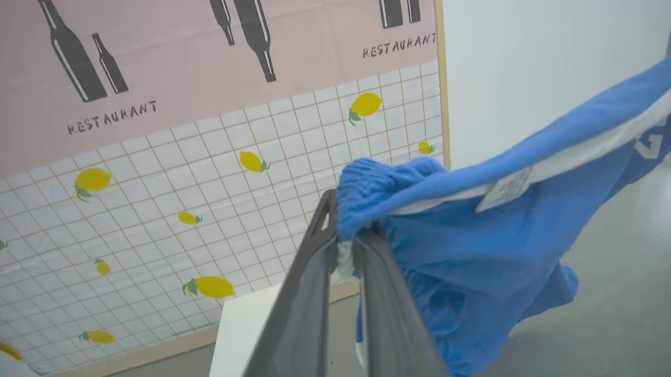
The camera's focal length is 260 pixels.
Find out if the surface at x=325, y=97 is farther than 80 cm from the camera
no

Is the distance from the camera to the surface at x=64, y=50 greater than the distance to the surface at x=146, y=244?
no

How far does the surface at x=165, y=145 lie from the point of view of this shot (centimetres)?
roughly 52.4 cm

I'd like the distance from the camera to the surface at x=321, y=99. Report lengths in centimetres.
roughly 55.8 cm

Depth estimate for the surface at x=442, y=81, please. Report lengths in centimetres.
roughly 60.3 cm

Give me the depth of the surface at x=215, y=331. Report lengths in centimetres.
roughly 73.7 cm

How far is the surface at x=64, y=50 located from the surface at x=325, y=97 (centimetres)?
roughly 47.8 cm

